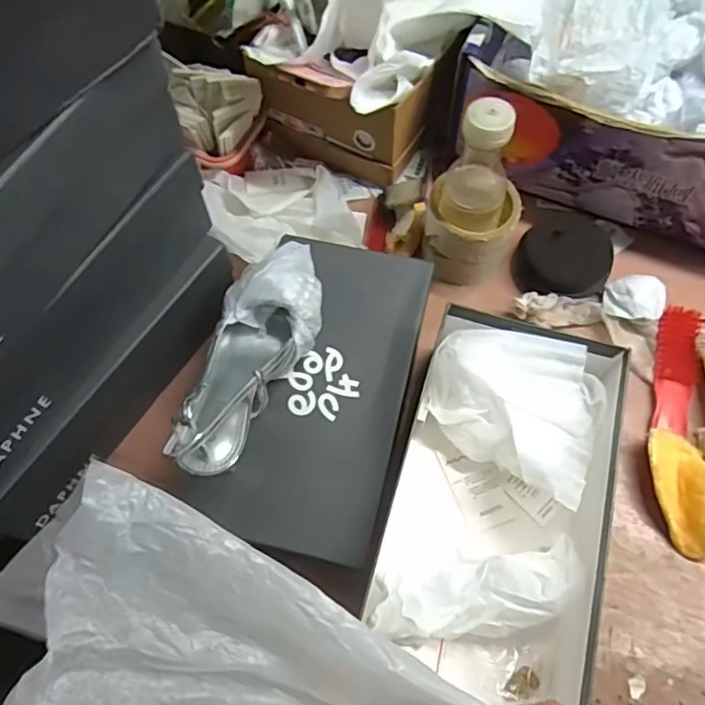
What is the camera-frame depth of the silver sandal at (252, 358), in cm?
49.5
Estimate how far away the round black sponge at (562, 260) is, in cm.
60.4
